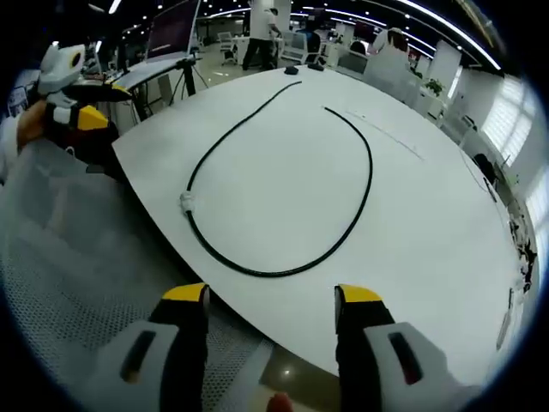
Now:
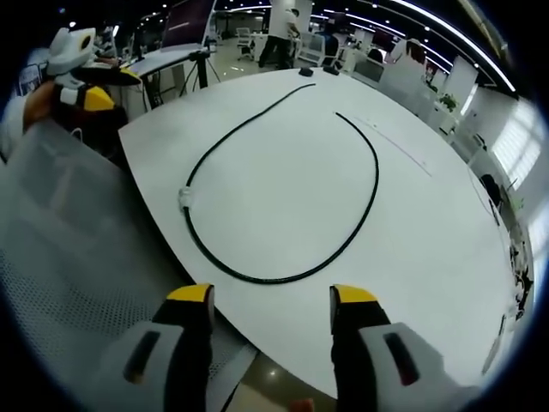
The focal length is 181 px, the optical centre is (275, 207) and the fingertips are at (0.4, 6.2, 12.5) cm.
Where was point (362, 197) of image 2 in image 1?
[357, 188]
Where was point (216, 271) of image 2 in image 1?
[224, 269]
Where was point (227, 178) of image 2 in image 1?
[226, 180]
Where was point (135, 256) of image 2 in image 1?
[141, 263]
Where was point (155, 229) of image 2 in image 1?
[159, 235]
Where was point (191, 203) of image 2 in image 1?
[194, 206]
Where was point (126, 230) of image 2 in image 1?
[129, 241]
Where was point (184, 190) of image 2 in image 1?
[185, 195]
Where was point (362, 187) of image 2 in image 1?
[356, 178]
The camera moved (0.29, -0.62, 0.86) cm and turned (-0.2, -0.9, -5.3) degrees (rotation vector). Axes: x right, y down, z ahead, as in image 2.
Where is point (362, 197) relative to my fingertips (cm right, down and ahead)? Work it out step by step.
Match in image 1: (357, 188)
Lens distortion: small
Corrected for the turn = (357, 188) rotated by (0.2, 0.9, 5.3) degrees = (362, 195)
Parallax in y = 195 - 197 = -2 px, too small to triangulate
Depth: about 28.8 cm
Right of the camera: about 15.2 cm
Down from the camera: about -1.6 cm
Offset = (right, down, depth) - fingertips = (15.2, -1.6, 28.8) - (0.4, 6.2, 12.5) = (14.8, -7.8, 16.3) cm
Between the fingers? no
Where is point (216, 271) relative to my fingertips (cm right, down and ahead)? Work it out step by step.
Match in image 1: (224, 269)
Lens distortion: small
Corrected for the turn = (224, 269) rotated by (0.2, 0.9, 5.3) degrees = (222, 263)
Parallax in y = 263 - 271 = -8 px, too small to triangulate
Depth: about 19.9 cm
Right of the camera: about -7.0 cm
Down from the camera: about 7.7 cm
Offset = (right, down, depth) - fingertips = (-7.0, 7.7, 19.9) - (0.4, 6.2, 12.5) = (-7.4, 1.5, 7.4) cm
Between the fingers? no
